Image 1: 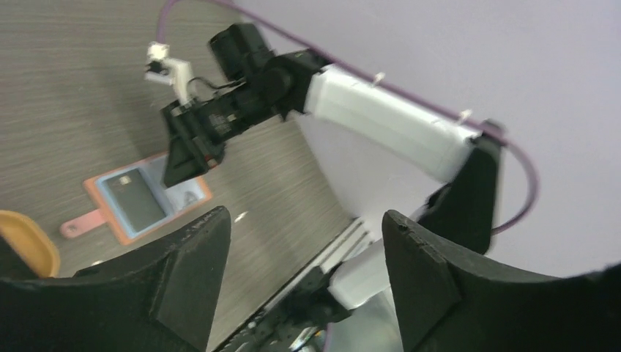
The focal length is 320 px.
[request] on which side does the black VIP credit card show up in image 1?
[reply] Left
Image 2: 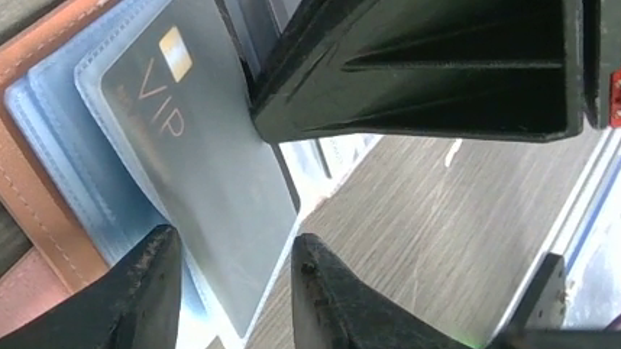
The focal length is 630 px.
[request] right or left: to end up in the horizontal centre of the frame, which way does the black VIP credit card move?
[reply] Right
